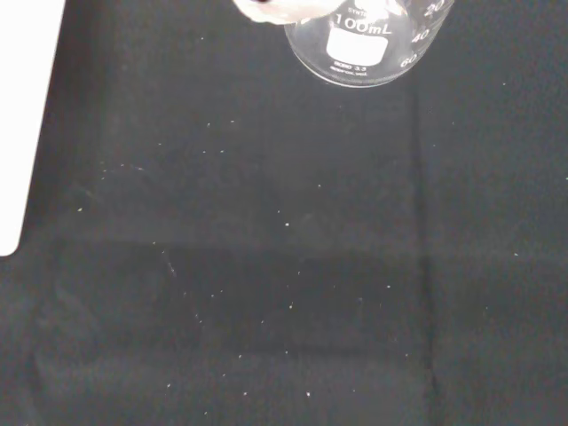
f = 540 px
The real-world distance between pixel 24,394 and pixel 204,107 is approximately 202 mm.
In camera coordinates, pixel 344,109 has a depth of 375 mm.
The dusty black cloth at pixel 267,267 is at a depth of 333 mm.
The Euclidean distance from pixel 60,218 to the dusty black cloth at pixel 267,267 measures 128 mm.
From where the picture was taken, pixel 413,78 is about 388 mm away.
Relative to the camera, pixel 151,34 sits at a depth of 377 mm.
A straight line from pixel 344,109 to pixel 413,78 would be 57 mm long.
